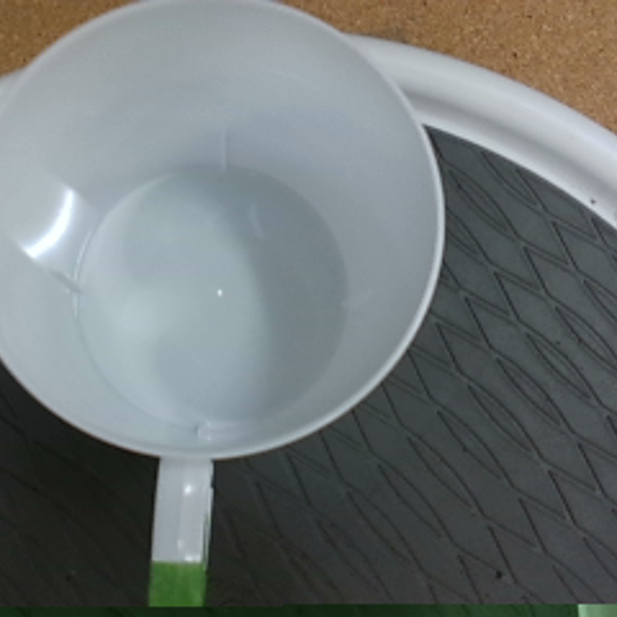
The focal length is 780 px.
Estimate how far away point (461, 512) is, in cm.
18.7
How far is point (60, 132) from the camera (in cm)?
14.1
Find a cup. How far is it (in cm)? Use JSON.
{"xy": [201, 222], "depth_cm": 19.0}
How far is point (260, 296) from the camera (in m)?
0.188
